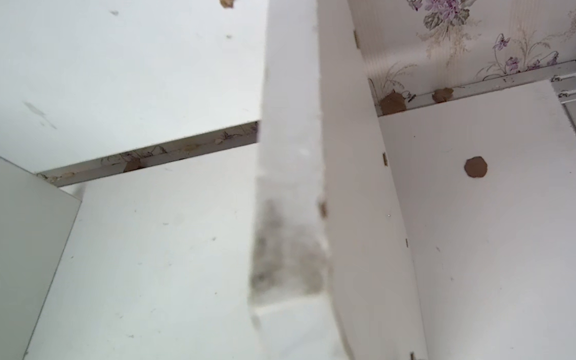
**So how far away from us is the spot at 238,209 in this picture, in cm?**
19.1 centimeters

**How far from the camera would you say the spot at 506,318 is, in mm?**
319 millimeters

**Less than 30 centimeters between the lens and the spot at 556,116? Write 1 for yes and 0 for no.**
0

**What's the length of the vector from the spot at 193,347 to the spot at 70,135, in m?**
0.114 meters

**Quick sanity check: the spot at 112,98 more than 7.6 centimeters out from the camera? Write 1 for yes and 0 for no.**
1

